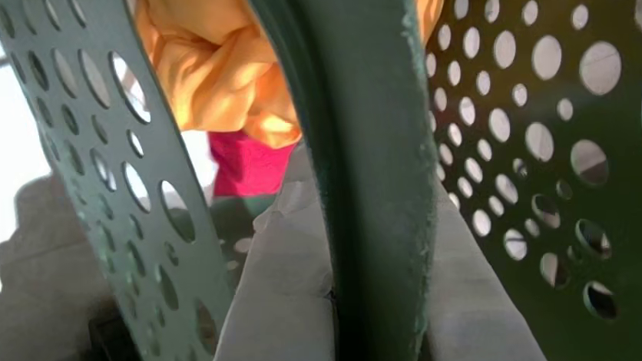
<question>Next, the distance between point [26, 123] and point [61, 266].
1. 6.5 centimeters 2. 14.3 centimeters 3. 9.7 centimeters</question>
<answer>2. 14.3 centimeters</answer>
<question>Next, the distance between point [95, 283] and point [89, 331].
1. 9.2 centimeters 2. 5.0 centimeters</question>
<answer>2. 5.0 centimeters</answer>
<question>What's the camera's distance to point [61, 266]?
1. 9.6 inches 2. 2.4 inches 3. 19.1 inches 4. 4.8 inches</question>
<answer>3. 19.1 inches</answer>
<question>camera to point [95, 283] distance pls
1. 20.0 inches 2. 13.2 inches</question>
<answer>1. 20.0 inches</answer>
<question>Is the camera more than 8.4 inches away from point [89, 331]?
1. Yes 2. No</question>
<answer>1. Yes</answer>
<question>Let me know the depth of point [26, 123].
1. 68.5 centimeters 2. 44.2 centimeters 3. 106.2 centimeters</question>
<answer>2. 44.2 centimeters</answer>
